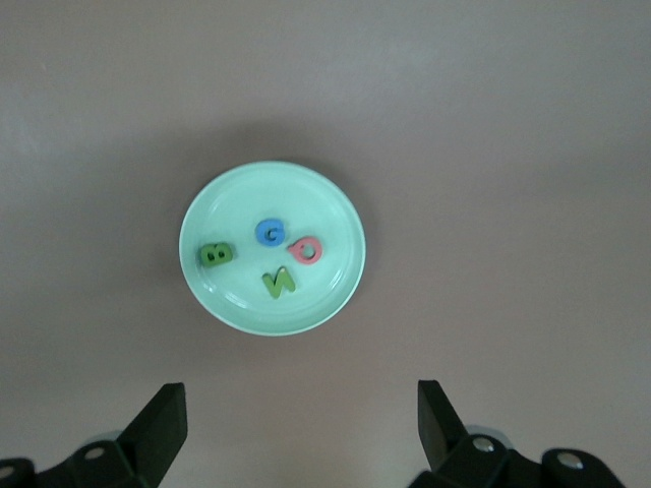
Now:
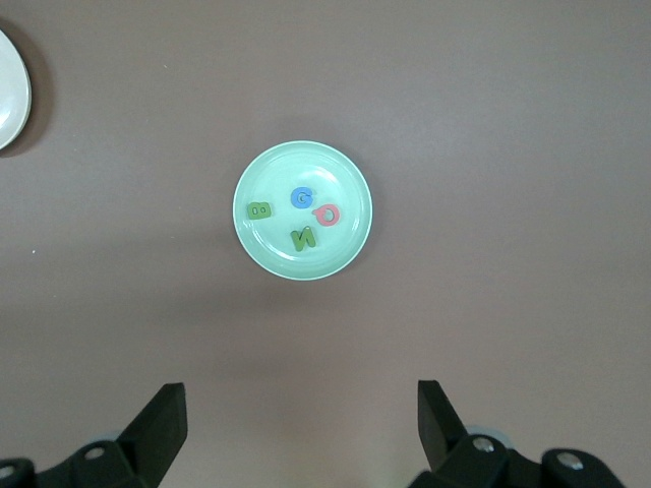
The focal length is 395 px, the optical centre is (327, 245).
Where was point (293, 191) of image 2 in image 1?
[258, 225]
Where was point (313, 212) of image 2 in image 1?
[288, 249]
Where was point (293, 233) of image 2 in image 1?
[265, 277]
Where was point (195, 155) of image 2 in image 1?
[116, 190]
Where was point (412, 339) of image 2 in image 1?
[422, 376]
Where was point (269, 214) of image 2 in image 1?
[229, 257]
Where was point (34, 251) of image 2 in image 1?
out of view
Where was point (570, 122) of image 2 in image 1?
[615, 100]
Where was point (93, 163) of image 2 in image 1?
out of view
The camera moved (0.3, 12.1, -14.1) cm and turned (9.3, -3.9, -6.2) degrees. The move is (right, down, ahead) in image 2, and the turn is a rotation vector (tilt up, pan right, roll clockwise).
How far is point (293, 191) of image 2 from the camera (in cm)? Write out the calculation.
Match in image 1: (258, 225)
Lens distortion: small
Corrected for the turn = (258, 225) rotated by (-9.3, 3.9, 6.2) degrees = (284, 283)
Shift in y = 283 - 191 = 92 px
Pixels from centre = 283 - 245 = 38 px
Depth = (focal length * move down - pixels from centre * move ahead) / shift = (395 * 12.1 - 38 * (-14.1)) / 92 = (4779.5 - (-535.8)) / 92 = 5315.3 / 92 = 57.8 cm
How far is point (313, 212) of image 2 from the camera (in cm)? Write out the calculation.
Match in image 1: (288, 249)
Lens distortion: small
Corrected for the turn = (288, 249) rotated by (-9.3, 3.9, 6.2) degrees = (311, 311)
Shift in y = 311 - 212 = 99 px
Pixels from centre = 311 - 245 = 66 px
Depth = (focal length * move down - pixels from centre * move ahead) / shift = (395 * 12.1 - 66 * (-14.1)) / 99 = (4779.5 - (-930.6)) / 99 = 5710.1 / 99 = 57.7 cm
